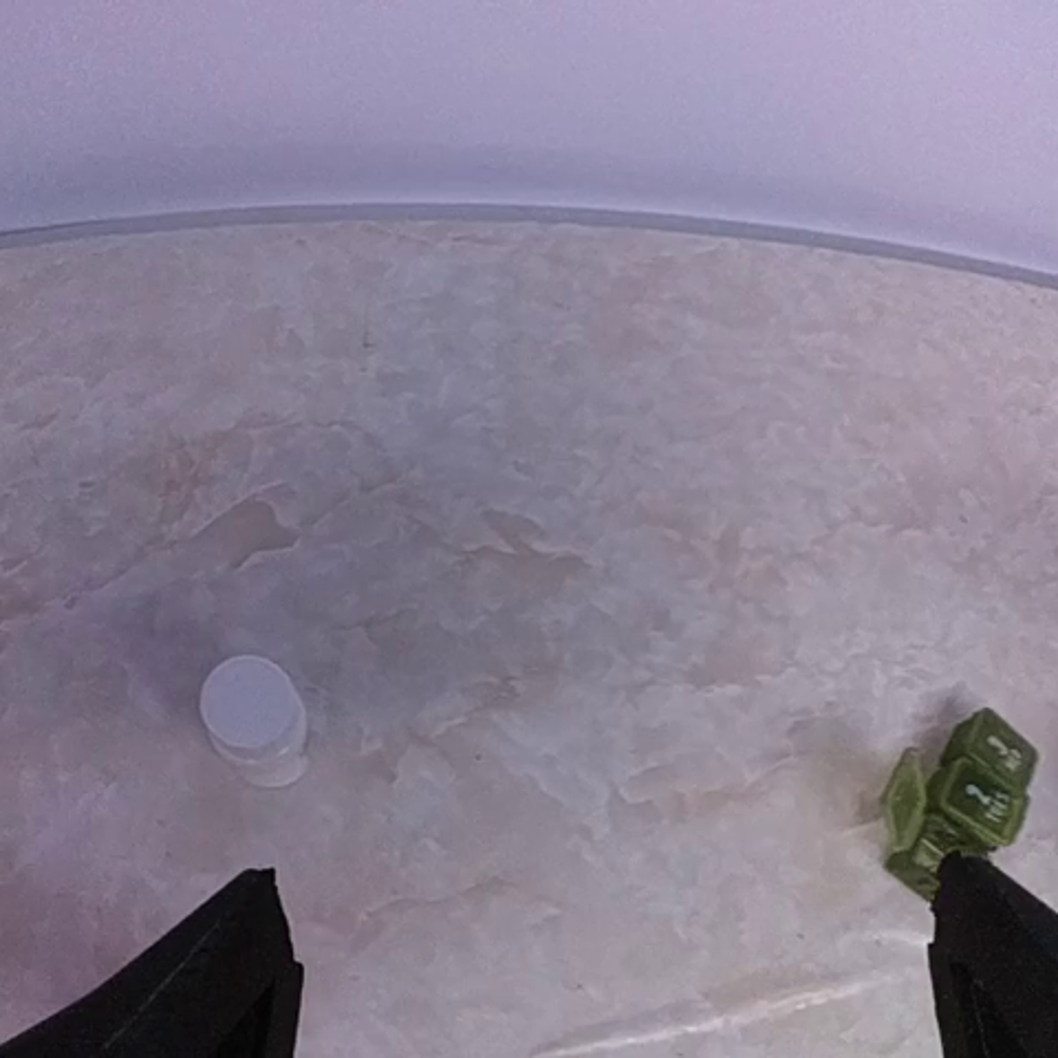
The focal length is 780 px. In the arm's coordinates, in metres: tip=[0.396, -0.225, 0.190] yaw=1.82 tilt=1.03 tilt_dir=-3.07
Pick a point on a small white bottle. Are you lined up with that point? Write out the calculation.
Small white bottle: at (252, 717)
Going straight down, the gripper lands at: (468, 938)
Offset right in the image ≈ -0.073 m
Offset up in the image ≈ 0.058 m
Image right, in the arm's axes = (cos(yaw), sin(yaw)) = (cos(1.82), sin(1.82)) = (-0.247, 0.969)
Image up, in the arm's axes = (-sin(yaw), cos(yaw)) = (-0.969, -0.247)
Move = offset right · image right + offset up · image up = -0.073 · (-0.247, 0.969) + 0.058 · (-0.969, -0.247) = (-0.038, -0.085) m
Goal = tip + move = (0.396, -0.225) + (-0.038, -0.085) = (0.358, -0.310) m
Distance to move = √((-0.038)² + (-0.085)²) = 0.093 m
Lined up (within 0.02 m)? 0.093 ≥ 0.02, so no
